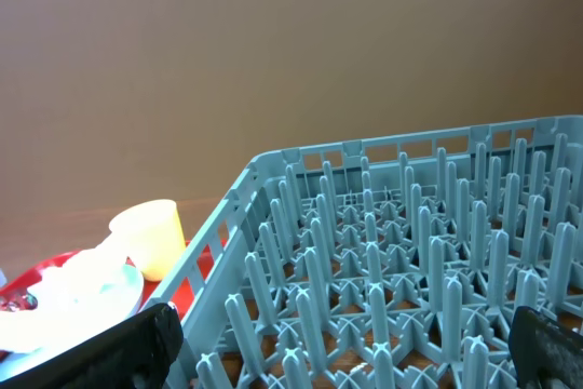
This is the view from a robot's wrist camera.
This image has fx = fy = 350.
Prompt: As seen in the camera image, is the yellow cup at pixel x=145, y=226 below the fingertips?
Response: no

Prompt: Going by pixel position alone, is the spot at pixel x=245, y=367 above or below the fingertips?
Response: below

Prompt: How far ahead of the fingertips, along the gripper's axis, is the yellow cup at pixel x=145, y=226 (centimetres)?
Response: 26.8 cm

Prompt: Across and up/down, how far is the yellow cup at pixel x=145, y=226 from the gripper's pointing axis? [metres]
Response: left 0.224 m; down 0.126 m

